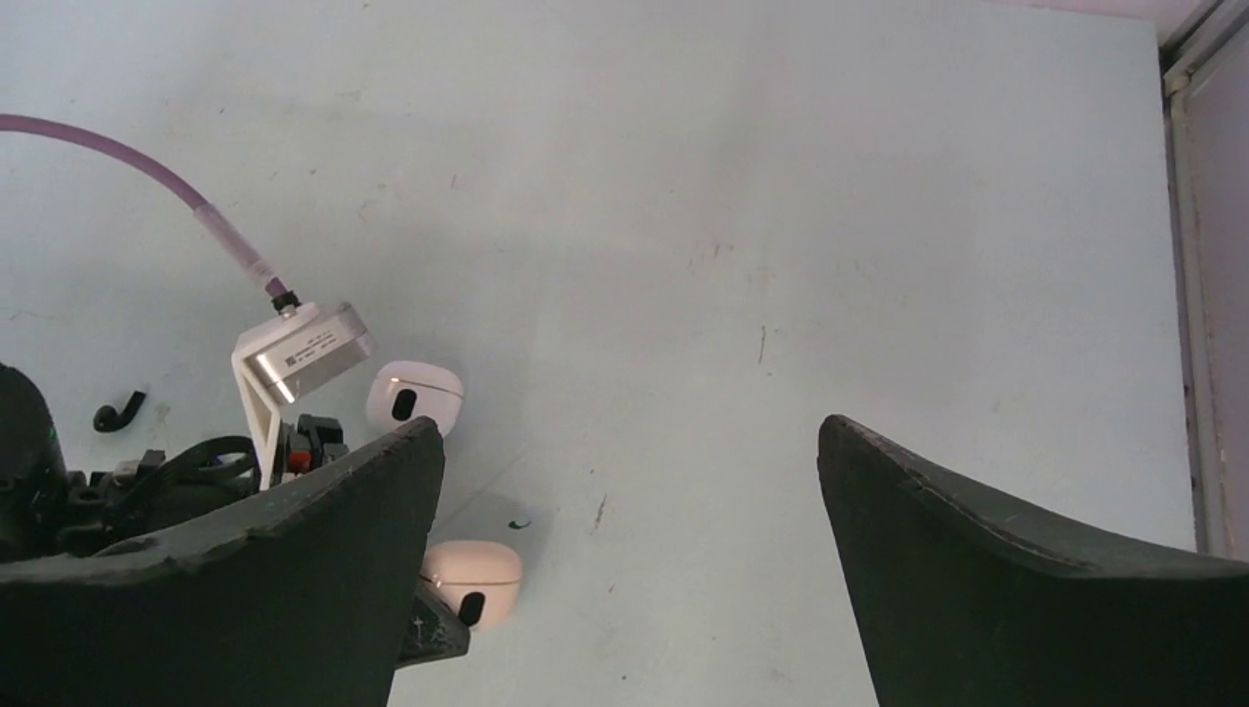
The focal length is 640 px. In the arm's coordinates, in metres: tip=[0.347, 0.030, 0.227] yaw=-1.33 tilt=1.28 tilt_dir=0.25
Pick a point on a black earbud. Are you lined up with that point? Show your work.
Black earbud: at (111, 423)
Where the gripper would land if lowered straight down: (650, 537)
Error right in the picture ≈ -0.329 m
Error up in the picture ≈ 0.068 m
Picture right, in the arm's axes = (cos(yaw), sin(yaw)) = (cos(-1.33), sin(-1.33)) = (0.238, -0.971)
Picture up, in the arm's axes = (-sin(yaw), cos(yaw)) = (0.971, 0.238)
Move = error right · picture right + error up · picture up = -0.329 · (0.238, -0.971) + 0.068 · (0.971, 0.238) = (-0.012, 0.336) m
New position = tip + move = (0.347, 0.030) + (-0.012, 0.336) = (0.335, 0.366) m
Length of the move = √((-0.012)² + 0.336²) = 0.336 m
Lined up (within 0.02 m)? 0.336 ≥ 0.02, so no
